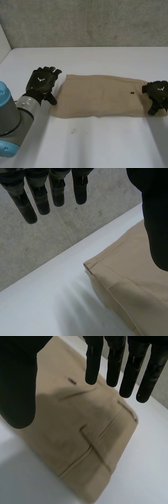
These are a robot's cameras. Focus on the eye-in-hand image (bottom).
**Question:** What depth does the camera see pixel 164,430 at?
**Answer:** 17.9 inches

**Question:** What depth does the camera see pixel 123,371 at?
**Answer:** 25.4 inches

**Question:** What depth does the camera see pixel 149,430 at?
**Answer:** 16.2 inches

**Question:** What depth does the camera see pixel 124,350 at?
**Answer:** 24.1 inches

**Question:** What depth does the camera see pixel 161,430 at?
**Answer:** 17.5 inches

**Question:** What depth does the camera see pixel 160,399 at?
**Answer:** 23.8 inches

